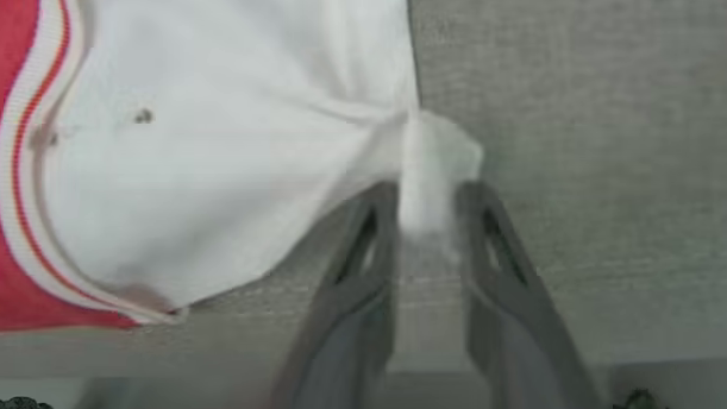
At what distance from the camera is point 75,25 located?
0.469 ft

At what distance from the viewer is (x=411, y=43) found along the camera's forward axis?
0.118 metres

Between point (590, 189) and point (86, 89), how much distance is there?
0.119 metres

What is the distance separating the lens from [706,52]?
0.345ft

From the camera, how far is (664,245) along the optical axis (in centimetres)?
11.3

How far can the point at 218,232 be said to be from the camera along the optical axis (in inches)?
5.30

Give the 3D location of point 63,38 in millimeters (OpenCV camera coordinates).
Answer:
(-72, -40, 144)

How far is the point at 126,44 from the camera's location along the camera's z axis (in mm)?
140

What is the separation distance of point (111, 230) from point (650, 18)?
0.416 feet

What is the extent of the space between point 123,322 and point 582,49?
0.129 metres

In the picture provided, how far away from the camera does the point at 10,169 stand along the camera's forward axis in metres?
0.146

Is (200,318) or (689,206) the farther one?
(200,318)

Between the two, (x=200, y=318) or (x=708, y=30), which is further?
(x=200, y=318)

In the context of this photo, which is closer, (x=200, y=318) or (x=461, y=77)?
(x=461, y=77)

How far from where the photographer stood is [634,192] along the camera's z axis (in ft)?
0.371

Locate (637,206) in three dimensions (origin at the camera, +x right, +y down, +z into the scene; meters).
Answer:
(0.055, 0.000, 0.113)

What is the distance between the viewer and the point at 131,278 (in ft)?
0.479

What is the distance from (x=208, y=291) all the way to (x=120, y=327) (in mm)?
32

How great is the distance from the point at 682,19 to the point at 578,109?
0.026 metres

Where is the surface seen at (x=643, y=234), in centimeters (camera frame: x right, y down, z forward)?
(5.7, 0.6, 11.4)
